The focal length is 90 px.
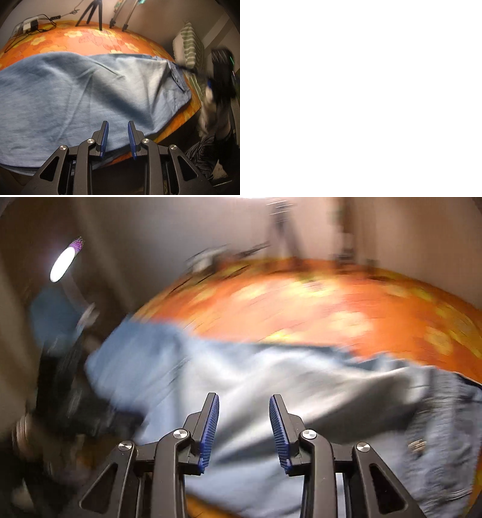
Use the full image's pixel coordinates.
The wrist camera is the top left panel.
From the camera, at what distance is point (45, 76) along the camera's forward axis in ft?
0.412

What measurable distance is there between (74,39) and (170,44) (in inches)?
33.07

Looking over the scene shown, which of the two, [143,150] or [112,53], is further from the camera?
[112,53]

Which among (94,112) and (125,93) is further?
(125,93)

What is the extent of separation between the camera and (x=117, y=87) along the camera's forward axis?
189 mm

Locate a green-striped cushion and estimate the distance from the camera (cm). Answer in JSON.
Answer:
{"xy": [189, 45], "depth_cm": 48.3}

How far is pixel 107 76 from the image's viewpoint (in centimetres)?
18.8

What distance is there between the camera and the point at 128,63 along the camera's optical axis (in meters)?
0.245

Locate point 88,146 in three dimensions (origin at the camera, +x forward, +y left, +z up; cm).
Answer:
(6.9, 2.6, -4.0)

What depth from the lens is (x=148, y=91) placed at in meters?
0.213

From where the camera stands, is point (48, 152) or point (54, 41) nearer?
point (48, 152)

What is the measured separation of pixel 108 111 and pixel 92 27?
0.415 m

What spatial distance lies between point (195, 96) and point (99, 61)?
587mm

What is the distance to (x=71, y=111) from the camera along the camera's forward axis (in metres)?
0.126

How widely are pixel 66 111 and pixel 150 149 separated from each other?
0.395 feet

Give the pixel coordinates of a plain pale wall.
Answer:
(157, 18)

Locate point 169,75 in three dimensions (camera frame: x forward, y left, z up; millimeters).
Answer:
(309, -193, 91)

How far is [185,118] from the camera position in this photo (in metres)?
0.260

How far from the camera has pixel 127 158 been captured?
0.432 ft
